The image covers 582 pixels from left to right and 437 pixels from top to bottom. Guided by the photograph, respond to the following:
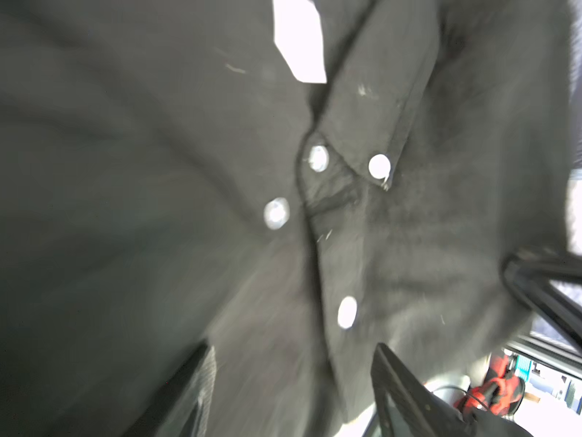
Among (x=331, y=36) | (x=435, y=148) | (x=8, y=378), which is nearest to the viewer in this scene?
(x=8, y=378)

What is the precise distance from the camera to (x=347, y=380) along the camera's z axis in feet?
0.419

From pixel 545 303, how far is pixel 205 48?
0.653 feet

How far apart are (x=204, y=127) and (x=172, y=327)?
0.062m

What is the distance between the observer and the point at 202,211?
0.084 meters

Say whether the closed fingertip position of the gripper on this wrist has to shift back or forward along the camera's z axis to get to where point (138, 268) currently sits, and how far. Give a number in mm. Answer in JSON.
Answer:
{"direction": "back", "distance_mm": 22}

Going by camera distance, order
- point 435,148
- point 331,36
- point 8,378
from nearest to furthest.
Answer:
point 8,378 → point 331,36 → point 435,148

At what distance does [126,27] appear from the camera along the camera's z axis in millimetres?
66

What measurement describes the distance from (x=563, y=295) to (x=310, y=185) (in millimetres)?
146

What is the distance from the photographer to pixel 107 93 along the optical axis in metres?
0.068

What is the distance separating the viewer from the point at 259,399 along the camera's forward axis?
0.103m

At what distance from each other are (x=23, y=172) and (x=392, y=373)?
0.115 meters

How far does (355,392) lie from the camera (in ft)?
0.433

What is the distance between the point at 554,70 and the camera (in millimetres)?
126

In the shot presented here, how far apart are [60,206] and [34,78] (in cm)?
3.0

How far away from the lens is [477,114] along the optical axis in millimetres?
133

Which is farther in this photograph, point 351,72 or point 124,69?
point 351,72

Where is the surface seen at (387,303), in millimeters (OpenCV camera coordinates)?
(54, 44, 136)

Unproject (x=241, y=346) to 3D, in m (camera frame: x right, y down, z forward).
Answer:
(-0.020, 0.047, 0.097)

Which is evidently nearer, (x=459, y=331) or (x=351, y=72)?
(x=351, y=72)

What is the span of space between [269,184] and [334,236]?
0.039 m

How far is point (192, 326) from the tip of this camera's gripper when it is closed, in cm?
3.8

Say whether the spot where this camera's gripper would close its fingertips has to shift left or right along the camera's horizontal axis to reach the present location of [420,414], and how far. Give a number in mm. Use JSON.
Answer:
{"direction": "right", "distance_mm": 34}

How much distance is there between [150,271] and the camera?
0.247ft

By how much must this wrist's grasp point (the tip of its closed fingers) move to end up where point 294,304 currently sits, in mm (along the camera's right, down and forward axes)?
(2, -13, 16)

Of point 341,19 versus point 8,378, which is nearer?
point 8,378

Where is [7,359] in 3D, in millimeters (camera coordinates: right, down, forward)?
(-70, 32, 60)
